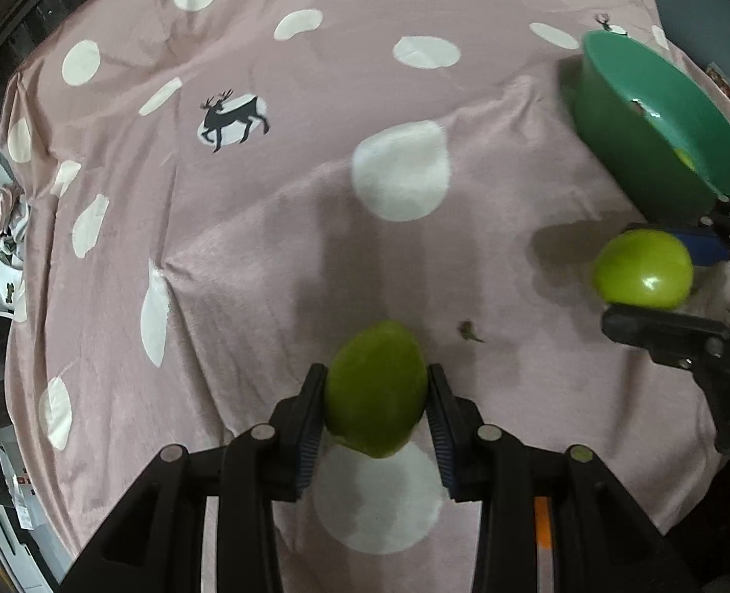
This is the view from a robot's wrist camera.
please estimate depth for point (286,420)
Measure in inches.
3.4 in
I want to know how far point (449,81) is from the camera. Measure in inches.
8.7 in
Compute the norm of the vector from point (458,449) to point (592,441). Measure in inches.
5.1 in
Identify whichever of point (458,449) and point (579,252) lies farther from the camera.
Point (579,252)
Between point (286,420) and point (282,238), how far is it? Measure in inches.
4.7 in
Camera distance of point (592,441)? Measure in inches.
5.2 in
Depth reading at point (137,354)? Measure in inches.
7.1 in
